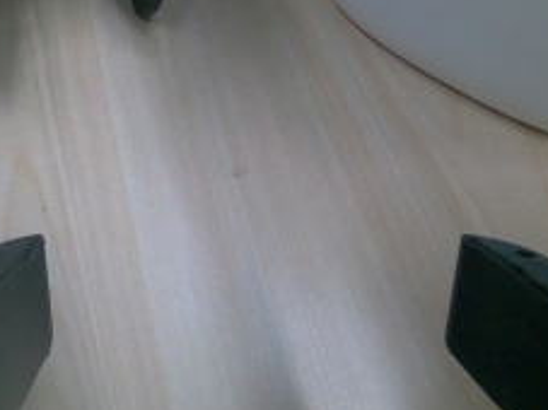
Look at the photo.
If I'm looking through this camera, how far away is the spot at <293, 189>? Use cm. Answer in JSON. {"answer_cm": 19.6}
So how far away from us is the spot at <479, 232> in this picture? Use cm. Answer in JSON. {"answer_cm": 19.8}
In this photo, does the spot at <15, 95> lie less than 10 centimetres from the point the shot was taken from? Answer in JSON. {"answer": false}
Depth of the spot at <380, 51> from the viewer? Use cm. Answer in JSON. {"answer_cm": 23.4}
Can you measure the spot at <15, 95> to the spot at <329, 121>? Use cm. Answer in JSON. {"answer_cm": 12.6}
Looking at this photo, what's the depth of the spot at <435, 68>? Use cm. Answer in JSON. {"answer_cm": 22.5}
